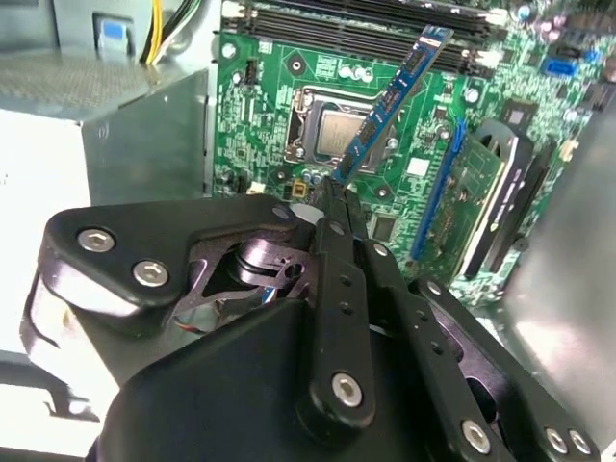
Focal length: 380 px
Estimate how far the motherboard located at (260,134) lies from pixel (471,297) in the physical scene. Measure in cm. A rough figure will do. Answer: about 22 centimeters
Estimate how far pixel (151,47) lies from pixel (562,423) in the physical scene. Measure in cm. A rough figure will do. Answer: about 25 centimeters
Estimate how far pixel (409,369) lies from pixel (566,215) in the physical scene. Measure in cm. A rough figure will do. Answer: about 24 centimeters
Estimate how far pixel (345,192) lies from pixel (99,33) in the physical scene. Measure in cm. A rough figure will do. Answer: about 21 centimeters
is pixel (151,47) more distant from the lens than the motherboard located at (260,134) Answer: no
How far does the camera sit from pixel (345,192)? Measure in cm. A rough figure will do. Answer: about 16 centimeters
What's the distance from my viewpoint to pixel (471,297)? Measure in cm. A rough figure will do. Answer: about 32 centimeters
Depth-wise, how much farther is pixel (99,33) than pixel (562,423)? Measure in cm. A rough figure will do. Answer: about 16 centimeters
